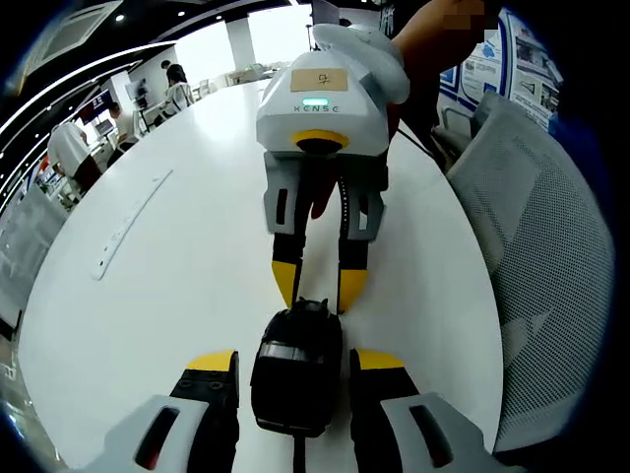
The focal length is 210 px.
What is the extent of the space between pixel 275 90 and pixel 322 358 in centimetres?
12.5

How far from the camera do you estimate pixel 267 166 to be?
0.490ft

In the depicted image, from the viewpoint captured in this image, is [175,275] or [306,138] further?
[175,275]

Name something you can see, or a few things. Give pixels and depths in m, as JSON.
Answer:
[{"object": "black tape measure", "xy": [297, 368], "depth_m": 0.081}]

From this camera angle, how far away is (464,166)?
0.267 meters

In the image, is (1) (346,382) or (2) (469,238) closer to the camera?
(1) (346,382)

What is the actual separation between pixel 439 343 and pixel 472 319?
0.051 metres

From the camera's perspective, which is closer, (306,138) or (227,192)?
(306,138)

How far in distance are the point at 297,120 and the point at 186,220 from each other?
26.2cm

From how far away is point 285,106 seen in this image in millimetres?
77

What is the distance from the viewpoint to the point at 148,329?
17.7 centimetres

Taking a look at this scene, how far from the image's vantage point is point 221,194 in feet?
0.994

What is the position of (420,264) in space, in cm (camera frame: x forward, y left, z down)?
(20.0, -12.6, 1.7)

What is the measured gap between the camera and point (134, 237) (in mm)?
271

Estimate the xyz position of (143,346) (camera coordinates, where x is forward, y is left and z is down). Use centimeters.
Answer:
(16.5, 18.0, 10.9)

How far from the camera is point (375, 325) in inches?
6.66

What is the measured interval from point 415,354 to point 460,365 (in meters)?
0.053

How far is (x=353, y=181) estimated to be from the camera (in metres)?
0.143
